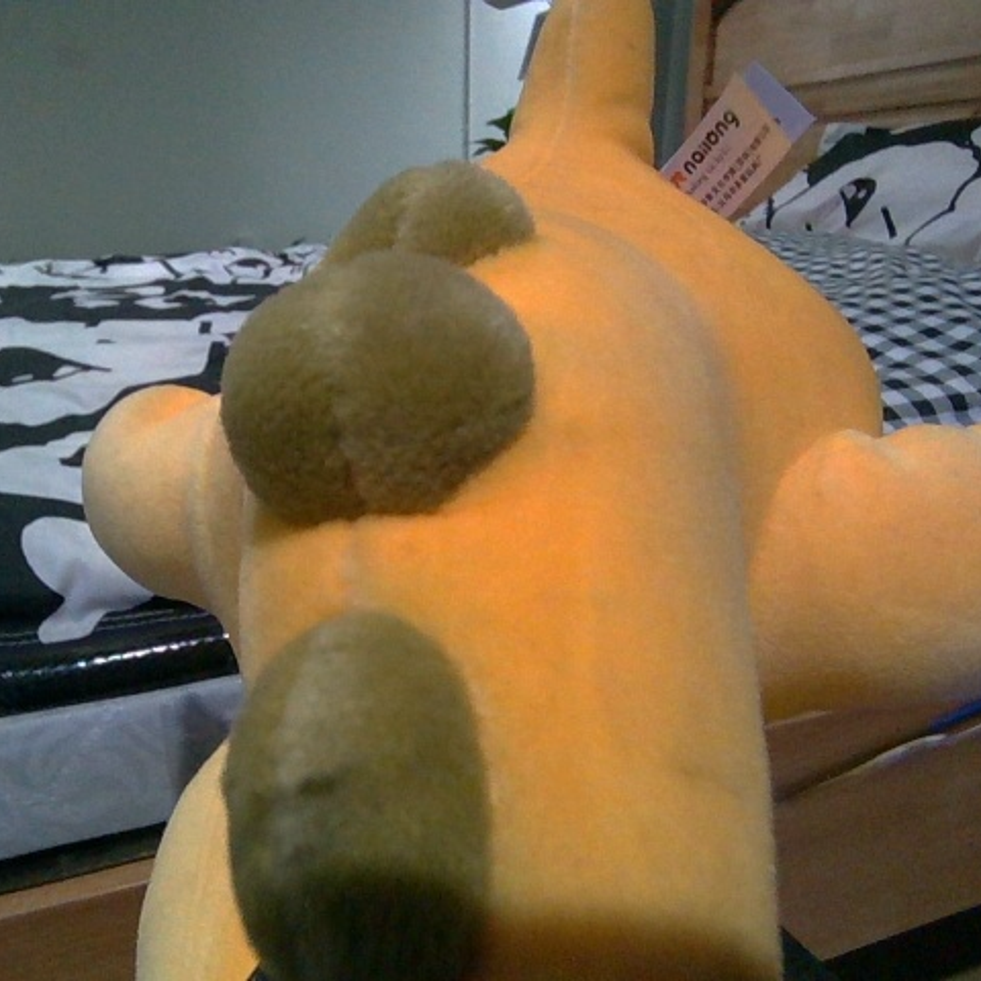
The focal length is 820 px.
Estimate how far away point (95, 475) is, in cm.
16.3
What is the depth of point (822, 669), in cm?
11.7
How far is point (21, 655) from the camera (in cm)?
27.9
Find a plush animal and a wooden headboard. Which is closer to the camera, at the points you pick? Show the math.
Plush animal: pixel (460, 481), depth ~ 6.7 cm
Wooden headboard: pixel (888, 62), depth ~ 100.4 cm
Depths: 6.7 < 100.4
Closer to the camera: plush animal
